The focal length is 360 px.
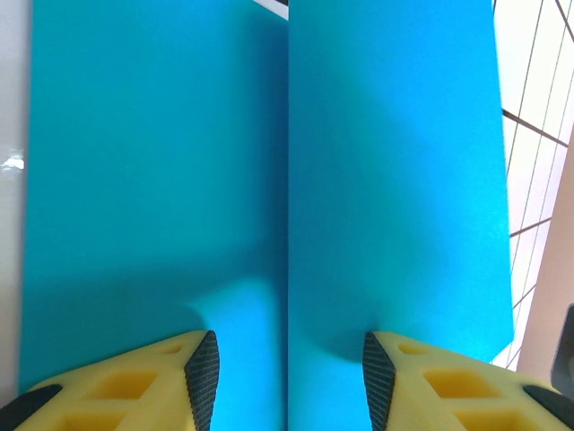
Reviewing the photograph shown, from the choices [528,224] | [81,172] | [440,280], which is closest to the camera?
[81,172]

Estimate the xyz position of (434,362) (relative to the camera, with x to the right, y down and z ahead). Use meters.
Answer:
(0.030, 0.029, 0.072)

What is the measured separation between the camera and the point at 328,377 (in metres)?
0.112

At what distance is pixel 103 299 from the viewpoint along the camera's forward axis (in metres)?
0.074

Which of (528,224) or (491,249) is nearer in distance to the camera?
(491,249)

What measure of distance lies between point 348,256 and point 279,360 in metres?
0.047

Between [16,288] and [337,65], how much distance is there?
0.086m

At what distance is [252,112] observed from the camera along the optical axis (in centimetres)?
9.4

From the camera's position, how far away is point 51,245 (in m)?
0.065

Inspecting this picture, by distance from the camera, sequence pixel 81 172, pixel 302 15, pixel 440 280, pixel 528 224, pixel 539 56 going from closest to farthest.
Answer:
pixel 81 172 → pixel 302 15 → pixel 440 280 → pixel 539 56 → pixel 528 224

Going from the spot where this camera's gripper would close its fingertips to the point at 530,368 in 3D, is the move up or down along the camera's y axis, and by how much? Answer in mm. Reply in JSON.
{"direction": "down", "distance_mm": 221}

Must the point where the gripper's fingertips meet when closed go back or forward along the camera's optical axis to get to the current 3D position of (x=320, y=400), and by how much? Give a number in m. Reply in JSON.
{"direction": "forward", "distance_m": 0.021}

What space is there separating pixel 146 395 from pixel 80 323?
23mm

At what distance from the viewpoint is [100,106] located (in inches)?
2.64

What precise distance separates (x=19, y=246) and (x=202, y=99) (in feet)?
0.155

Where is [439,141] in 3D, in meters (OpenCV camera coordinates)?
(0.044, -0.022, 0.102)

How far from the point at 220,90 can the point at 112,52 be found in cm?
2.5

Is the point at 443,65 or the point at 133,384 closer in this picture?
the point at 133,384

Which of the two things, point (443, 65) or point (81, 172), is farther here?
point (443, 65)

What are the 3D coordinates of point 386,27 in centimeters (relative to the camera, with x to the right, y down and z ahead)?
(2.6, -5.0, 9.2)

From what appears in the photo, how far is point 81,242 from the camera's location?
0.069 metres

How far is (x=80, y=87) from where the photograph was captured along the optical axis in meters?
0.064

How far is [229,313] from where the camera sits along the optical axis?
0.100m

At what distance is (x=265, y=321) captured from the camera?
0.366ft

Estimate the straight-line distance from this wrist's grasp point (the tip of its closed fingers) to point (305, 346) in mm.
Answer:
16

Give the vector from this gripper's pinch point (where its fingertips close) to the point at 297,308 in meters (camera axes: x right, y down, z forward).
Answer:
(0.002, -0.007, 0.011)
